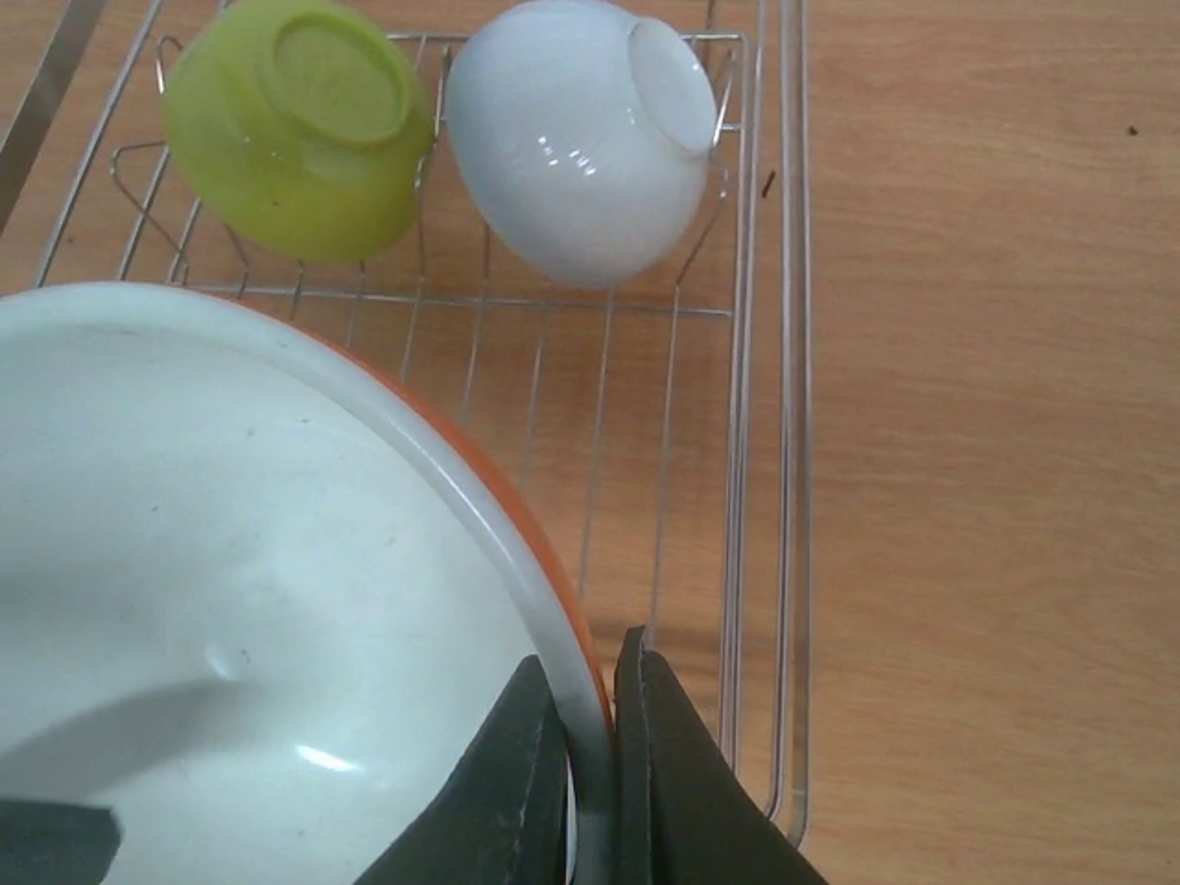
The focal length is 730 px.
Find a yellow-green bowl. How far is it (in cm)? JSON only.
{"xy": [297, 118], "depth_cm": 27.2}
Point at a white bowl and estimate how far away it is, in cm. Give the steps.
Location: (579, 102)
Opposite edges: (452, 143), (710, 143)
Size in pixels = 710 - 452 = 258 px
Real size ~ 9.9 cm
Depth = focal length * real size / size in pixels = 730 * 9.9 / 258 = 28.0 cm
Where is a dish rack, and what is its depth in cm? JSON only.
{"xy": [646, 406], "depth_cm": 34.2}
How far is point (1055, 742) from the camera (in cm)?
28.1
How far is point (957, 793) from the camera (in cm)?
27.7
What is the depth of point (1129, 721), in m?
0.281
